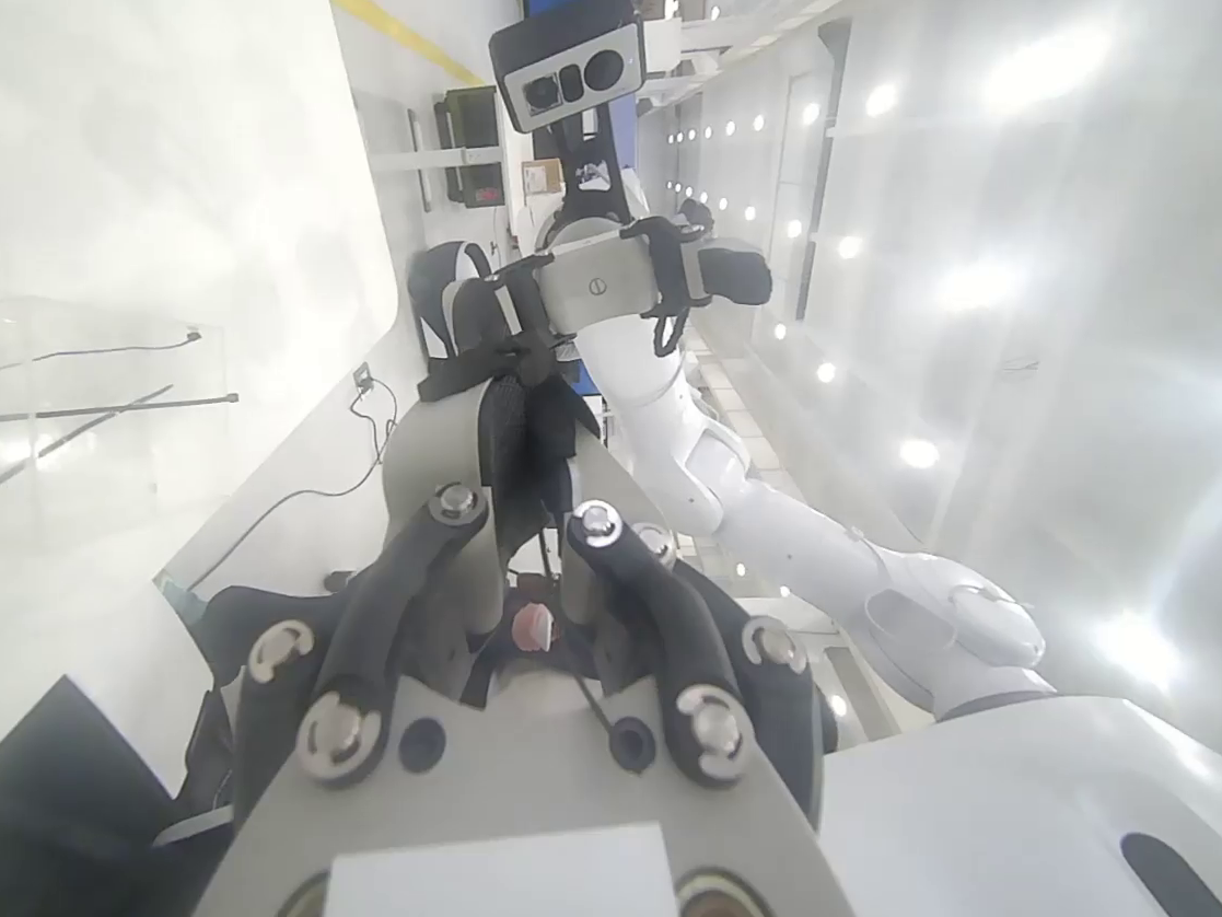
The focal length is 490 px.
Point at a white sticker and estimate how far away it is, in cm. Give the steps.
Location: (583, 904)
Edge pixels: (326, 901), (674, 901)
Size in pixels = 674 - 326 = 348 px
True size ~ 3.4 cm
Distance from the camera = focal length * true size / size in pixels = 490 * 3.4 / 348 = 4.8 cm
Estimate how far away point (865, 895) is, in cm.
27.5
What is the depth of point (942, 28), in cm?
398.4
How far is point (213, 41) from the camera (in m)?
0.32
